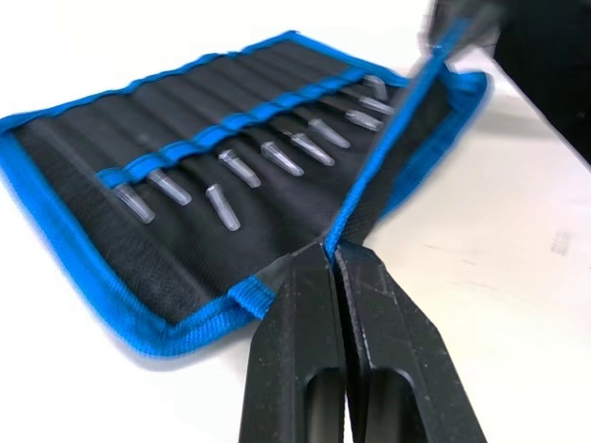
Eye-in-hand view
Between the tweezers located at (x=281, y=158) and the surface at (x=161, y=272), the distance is 7.7cm.
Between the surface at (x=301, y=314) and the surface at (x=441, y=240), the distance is 11.4cm.
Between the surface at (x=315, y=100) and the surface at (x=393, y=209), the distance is 8.4cm.
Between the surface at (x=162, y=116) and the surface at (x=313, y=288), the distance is 16.4cm.
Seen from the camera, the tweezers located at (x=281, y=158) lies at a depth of 17.5cm.
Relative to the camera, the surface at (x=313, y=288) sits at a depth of 7.1cm.
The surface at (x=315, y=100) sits 21.1cm from the camera.
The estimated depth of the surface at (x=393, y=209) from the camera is 16.7cm.
